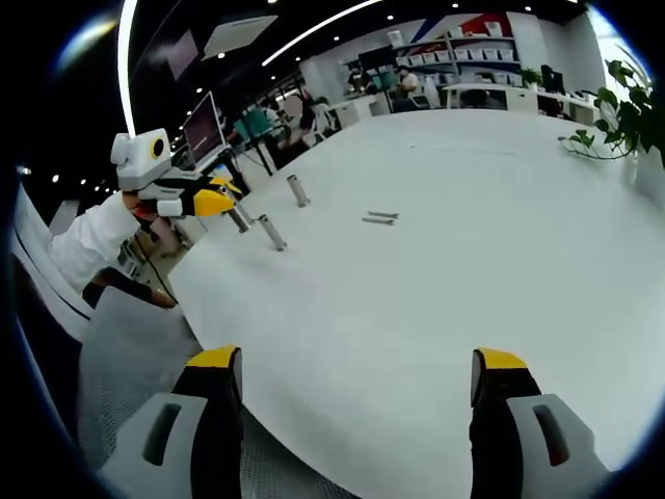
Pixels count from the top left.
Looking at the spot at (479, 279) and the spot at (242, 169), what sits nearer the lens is the spot at (479, 279).
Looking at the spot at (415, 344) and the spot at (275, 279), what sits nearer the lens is the spot at (415, 344).
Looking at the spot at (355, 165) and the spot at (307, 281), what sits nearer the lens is the spot at (307, 281).
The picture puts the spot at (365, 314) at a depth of 205 mm.
